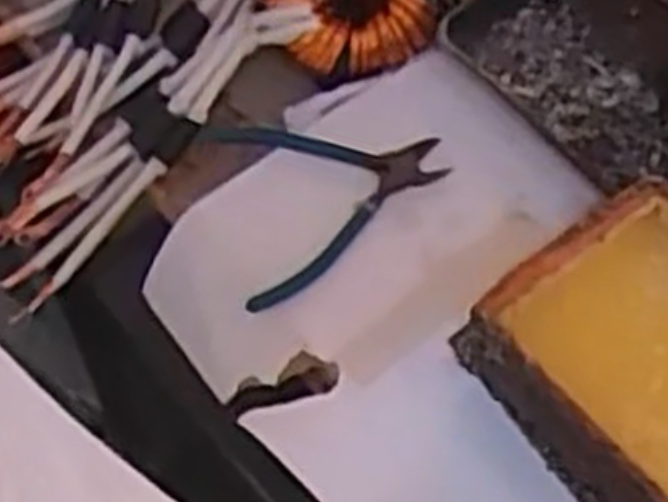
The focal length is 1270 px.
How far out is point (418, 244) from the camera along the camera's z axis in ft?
2.397

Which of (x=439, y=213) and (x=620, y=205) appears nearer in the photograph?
(x=620, y=205)

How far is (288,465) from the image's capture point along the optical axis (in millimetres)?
651

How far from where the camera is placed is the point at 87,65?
0.804 m

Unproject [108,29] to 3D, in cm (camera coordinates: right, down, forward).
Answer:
(-14.0, -13.7, 80.2)

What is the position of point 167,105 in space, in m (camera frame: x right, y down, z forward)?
(-0.100, -0.087, 0.772)

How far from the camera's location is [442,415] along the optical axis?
66.9 centimetres

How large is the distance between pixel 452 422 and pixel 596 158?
190 millimetres

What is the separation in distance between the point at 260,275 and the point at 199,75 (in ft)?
0.457

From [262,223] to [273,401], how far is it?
0.110 m

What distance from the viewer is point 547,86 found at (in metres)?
0.782

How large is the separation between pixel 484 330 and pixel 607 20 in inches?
11.11

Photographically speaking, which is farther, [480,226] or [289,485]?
[480,226]

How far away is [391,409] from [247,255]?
128 mm

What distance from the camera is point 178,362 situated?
714mm

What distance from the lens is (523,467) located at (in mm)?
650

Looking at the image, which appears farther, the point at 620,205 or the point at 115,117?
the point at 115,117

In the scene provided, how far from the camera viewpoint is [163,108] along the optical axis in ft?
2.525

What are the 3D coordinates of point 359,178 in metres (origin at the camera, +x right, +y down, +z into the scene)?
(0.015, -0.042, 0.740)

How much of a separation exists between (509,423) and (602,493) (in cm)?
6.2

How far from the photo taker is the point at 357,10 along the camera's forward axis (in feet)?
2.680
